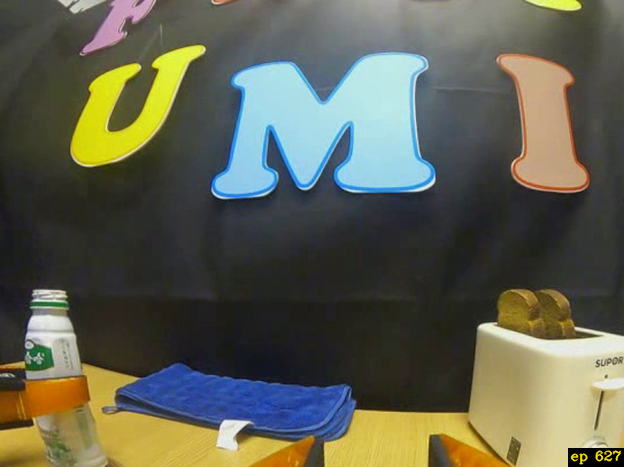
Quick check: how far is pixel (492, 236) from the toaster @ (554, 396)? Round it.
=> about 31 centimeters
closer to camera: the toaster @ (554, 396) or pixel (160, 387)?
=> the toaster @ (554, 396)
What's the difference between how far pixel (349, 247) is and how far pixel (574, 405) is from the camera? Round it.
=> about 31 centimeters
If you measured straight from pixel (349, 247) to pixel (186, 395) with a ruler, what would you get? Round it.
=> about 35 centimeters
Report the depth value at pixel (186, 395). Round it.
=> about 47 centimeters
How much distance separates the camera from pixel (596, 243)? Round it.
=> about 45 centimeters
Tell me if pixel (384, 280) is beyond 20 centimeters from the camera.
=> yes
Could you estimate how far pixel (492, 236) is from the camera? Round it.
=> about 49 centimeters
